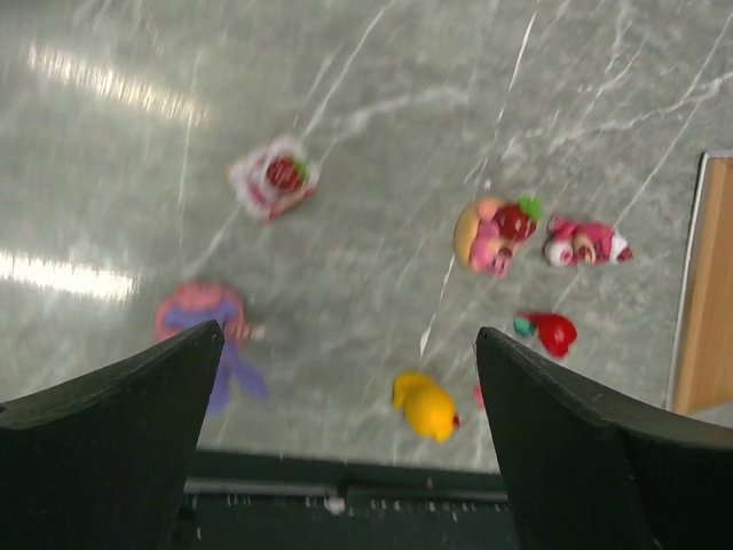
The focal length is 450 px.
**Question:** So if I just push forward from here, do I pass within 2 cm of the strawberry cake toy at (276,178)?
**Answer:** No.

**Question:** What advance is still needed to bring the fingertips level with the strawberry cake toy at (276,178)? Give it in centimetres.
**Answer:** Approx. 11.4 cm.

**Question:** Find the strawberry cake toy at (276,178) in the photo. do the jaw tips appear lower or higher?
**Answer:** Lower.

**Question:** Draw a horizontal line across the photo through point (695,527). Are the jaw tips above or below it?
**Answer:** Above.

